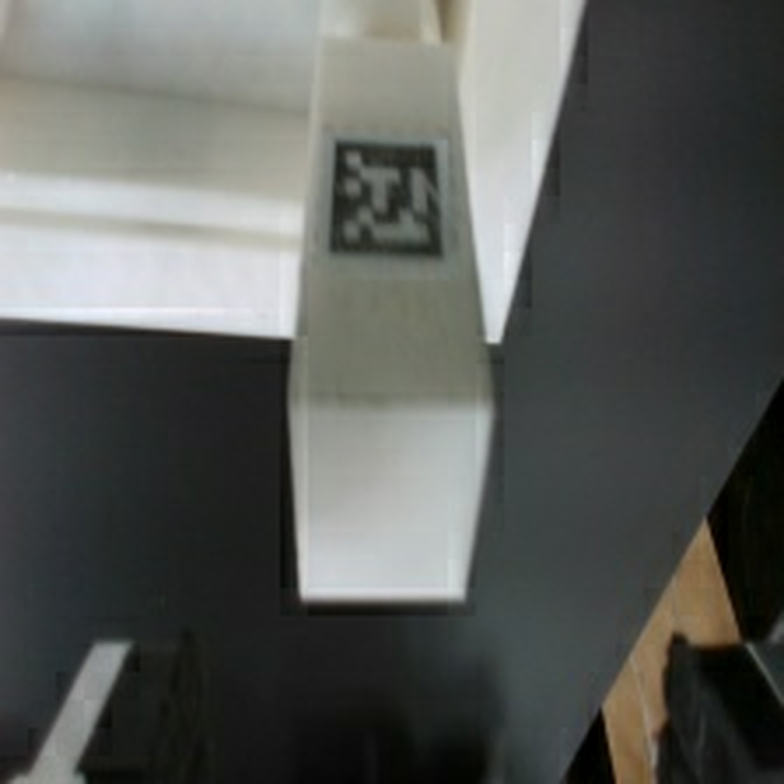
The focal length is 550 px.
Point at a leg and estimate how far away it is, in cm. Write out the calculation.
Pixel: (386, 386)
Opposite edges: (299, 322), (481, 322)
Apparent span = 481 - 299 = 182 px
Physical span ≈ 3.0 cm
Distance from the camera = focal length × physical span / apparent span = 550 × 3.0 / 182 = 9.1 cm
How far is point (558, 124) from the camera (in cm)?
18.2
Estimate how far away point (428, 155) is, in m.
0.111
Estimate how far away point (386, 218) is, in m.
0.102
